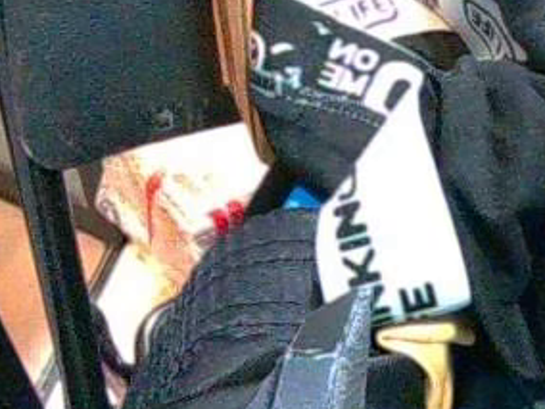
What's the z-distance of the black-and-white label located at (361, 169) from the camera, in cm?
about 17.6 centimetres
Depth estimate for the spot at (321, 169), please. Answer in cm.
about 22.5 centimetres
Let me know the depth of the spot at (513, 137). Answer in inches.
about 6.2 inches
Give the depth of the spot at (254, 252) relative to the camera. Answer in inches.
about 7.6 inches
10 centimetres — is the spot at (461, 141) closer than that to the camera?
no
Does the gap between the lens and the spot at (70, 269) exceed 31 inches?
no
